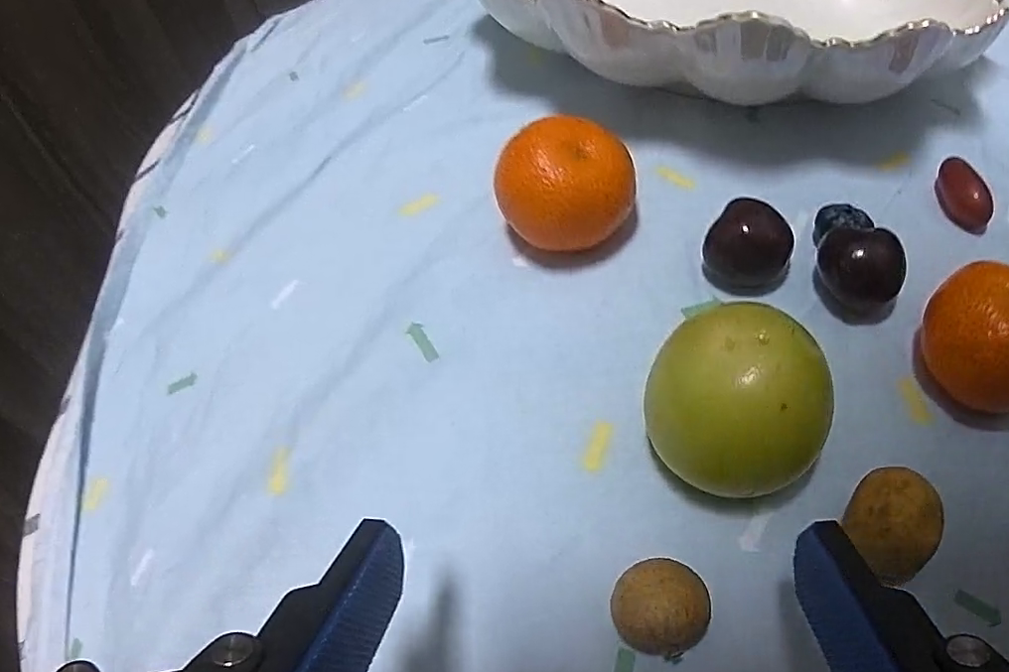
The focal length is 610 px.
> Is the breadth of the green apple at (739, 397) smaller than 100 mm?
yes
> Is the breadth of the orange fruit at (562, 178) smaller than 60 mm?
yes
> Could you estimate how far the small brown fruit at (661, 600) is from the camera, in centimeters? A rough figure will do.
13 cm
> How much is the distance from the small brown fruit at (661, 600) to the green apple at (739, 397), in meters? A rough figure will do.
0.05 m
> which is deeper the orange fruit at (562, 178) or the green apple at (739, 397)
the orange fruit
